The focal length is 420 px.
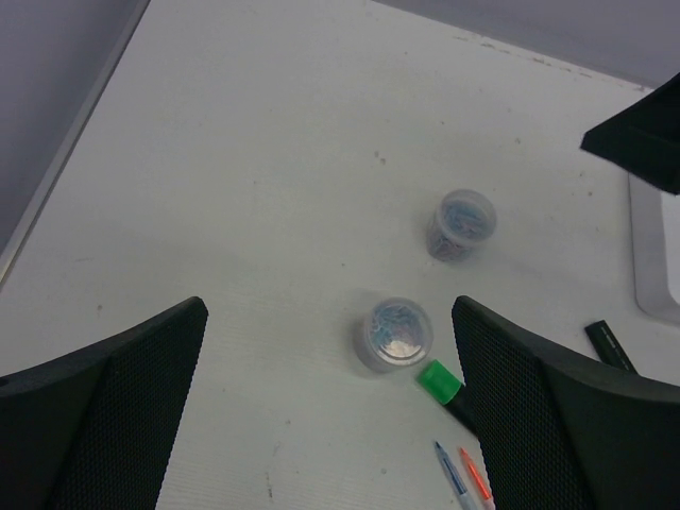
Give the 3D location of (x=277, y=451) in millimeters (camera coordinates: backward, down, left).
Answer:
(-347, 162, 58)

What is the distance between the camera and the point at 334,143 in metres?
0.458

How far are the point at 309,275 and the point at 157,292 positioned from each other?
0.456ft

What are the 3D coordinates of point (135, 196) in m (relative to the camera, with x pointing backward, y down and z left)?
(-0.399, -0.060, 0.205)

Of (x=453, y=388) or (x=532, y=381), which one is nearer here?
(x=532, y=381)

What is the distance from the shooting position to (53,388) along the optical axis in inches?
2.83

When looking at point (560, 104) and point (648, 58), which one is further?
point (648, 58)

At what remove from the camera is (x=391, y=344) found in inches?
13.71

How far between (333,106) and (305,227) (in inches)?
6.15

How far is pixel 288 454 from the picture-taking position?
1.139 ft

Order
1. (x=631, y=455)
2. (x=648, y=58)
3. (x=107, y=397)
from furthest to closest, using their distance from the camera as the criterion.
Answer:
(x=648, y=58)
(x=107, y=397)
(x=631, y=455)

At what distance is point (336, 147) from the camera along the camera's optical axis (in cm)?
45.7

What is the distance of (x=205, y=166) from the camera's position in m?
0.422

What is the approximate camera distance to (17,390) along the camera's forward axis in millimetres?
67

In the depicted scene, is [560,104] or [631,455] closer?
[631,455]

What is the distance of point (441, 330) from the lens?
0.407m

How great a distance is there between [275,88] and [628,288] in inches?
18.07

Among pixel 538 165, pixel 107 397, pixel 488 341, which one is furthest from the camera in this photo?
pixel 538 165

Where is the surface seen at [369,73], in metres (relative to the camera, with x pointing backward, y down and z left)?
(-0.501, -0.224, -0.027)

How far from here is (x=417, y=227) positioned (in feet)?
1.447

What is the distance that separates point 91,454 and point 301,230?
13.43 inches

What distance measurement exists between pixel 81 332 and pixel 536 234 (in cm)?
46.4

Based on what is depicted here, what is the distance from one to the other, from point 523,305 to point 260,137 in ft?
1.084
